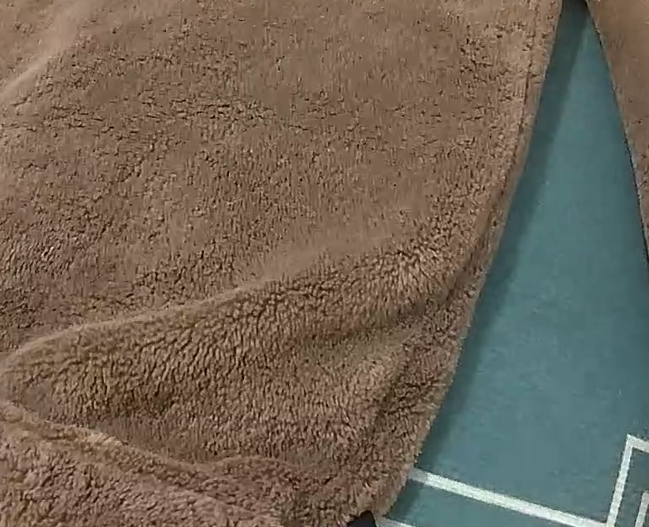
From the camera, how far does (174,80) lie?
12.6 cm

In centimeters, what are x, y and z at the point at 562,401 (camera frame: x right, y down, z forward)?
(6.3, 3.3, 12.0)

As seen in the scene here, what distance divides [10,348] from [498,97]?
0.438 feet

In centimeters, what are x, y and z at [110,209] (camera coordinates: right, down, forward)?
(-4.9, -1.5, 11.3)

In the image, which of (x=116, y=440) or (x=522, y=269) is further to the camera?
(x=522, y=269)

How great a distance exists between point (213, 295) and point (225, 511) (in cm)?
4.3

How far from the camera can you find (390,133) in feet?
0.40

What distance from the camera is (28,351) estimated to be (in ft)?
0.32

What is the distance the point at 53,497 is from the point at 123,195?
6.9cm

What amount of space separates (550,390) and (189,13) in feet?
0.47

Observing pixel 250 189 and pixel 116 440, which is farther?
pixel 250 189

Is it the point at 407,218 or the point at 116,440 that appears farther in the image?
the point at 407,218

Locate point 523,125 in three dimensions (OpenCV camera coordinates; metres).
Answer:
(0.051, -0.038, 0.124)

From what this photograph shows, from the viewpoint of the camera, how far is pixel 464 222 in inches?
4.59

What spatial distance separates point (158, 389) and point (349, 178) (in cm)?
6.2

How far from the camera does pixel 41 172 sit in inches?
4.56

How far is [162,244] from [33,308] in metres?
0.03

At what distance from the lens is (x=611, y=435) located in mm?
117

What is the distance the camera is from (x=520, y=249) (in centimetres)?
13.7

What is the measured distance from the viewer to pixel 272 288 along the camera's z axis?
0.339 feet

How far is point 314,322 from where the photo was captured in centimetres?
10.2
